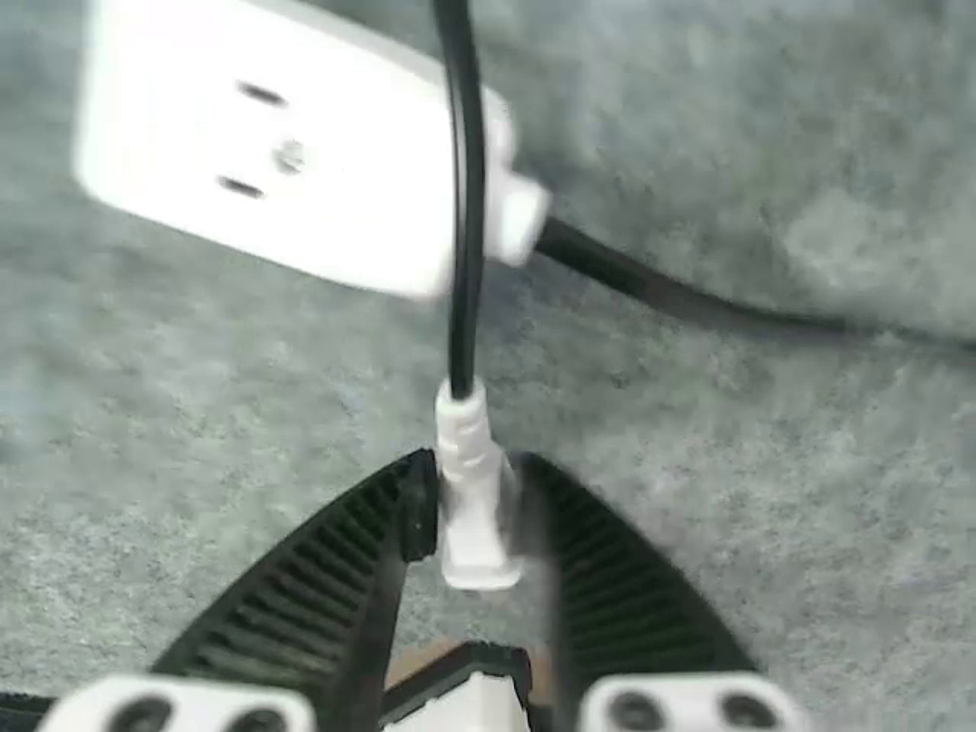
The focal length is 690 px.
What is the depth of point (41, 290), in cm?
11.4
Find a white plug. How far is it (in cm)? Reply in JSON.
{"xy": [266, 128], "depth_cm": 8.2}
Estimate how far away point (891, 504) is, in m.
0.141
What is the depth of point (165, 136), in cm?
8.2
